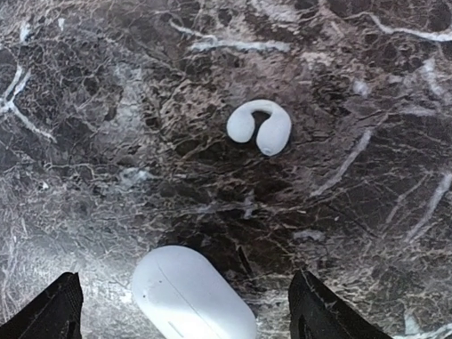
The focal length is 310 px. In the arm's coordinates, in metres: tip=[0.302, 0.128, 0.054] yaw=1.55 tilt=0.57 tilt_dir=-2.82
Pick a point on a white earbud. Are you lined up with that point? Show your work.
White earbud: pixel (260, 125)
Spot straight below the gripper: (199, 267)
Error right in the image ~ 0.026 m
Error up in the image ~ 0.060 m
Image right, in the arm's axes = (cos(yaw), sin(yaw)) = (cos(1.55), sin(1.55)) = (0.021, 1.000)
Image up, in the arm's axes = (-sin(yaw), cos(yaw)) = (-1.000, 0.021)
Move = error right * image right + error up * image up = 0.026 * (0.021, 1.000) + 0.060 * (-1.000, 0.021) = (-0.059, 0.027) m
Goal = tip + move = (0.302, 0.128) + (-0.059, 0.027) = (0.243, 0.155) m
Length of the move = sqrt((-0.059)**2 + 0.027**2) = 0.065 m
Lined up (within 0.02 m)? 0.065 >= 0.02, so no
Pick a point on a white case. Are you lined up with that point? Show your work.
White case: pixel (193, 301)
Spot straight below the gripper: (199, 267)
Error right in the image ~ -0.002 m
Error up in the image ~ -0.014 m
Image right, in the arm's axes = (cos(yaw), sin(yaw)) = (cos(1.55), sin(1.55)) = (0.021, 1.000)
Image up, in the arm's axes = (-sin(yaw), cos(yaw)) = (-1.000, 0.021)
Move = error right * image right + error up * image up = -0.002 * (0.021, 1.000) + (-0.014) * (-1.000, 0.021) = (0.014, -0.002) m
Goal = tip + move = (0.302, 0.128) + (0.014, -0.002) = (0.316, 0.126) m
Length of the move = sqrt(0.014**2 + (-0.002)**2) = 0.014 m
Lined up (within 0.02 m)? 0.014 < 0.02, so yes
